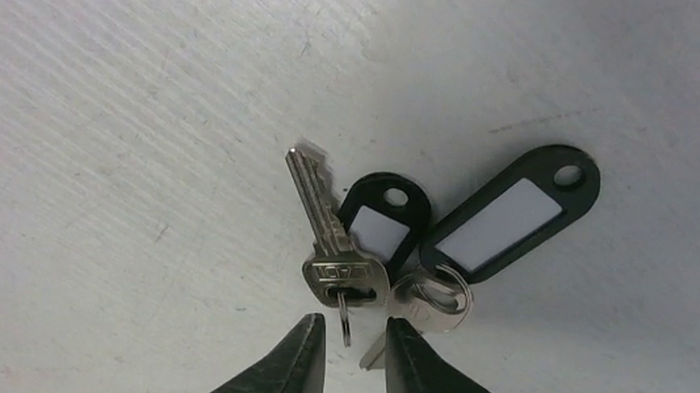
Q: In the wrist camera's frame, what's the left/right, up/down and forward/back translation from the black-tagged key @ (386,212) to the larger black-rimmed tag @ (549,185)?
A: Right 36 millimetres, up 4 millimetres, back 17 millimetres
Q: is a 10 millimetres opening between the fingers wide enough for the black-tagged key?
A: No
